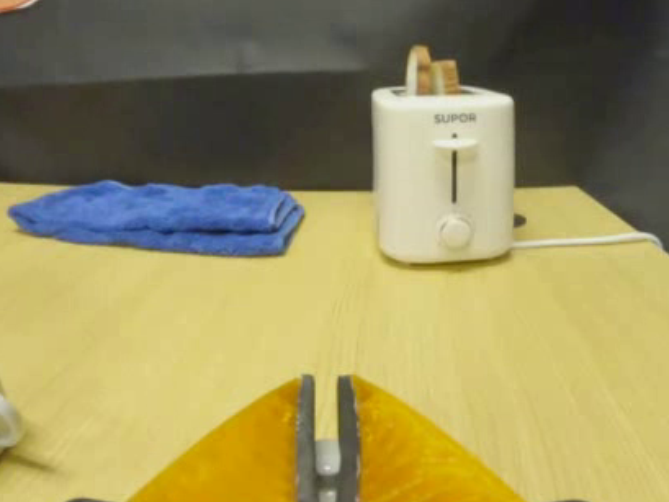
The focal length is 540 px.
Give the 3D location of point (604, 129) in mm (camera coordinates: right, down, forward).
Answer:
(354, -164, 596)

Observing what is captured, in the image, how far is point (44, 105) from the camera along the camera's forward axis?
75.3 cm

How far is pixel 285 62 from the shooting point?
0.645 metres

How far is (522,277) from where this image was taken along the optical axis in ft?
1.402

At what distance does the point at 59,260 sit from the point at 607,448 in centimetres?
50.7

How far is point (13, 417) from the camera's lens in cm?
19.1

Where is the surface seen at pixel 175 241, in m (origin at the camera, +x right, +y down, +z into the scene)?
(-0.166, -0.008, 0.530)

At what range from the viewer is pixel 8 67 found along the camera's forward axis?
29.21 inches

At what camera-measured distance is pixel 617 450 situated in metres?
0.208

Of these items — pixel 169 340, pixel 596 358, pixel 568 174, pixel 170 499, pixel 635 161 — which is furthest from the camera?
pixel 568 174

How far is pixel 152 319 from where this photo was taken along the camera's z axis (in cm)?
38.4

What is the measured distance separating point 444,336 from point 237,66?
0.513m

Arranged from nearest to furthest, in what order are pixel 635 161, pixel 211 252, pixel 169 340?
pixel 169 340, pixel 211 252, pixel 635 161

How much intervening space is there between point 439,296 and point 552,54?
1.303 feet

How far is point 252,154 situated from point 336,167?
12.1 centimetres

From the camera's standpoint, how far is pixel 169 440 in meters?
0.247

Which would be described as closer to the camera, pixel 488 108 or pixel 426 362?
pixel 426 362

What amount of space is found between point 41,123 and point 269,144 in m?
0.426

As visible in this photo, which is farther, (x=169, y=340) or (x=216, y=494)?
(x=169, y=340)

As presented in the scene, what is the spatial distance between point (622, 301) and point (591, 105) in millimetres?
360

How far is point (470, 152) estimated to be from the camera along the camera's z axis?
16.42 inches

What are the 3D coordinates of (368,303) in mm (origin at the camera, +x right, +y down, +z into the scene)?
(27, 47, 410)

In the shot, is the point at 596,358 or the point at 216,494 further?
the point at 596,358
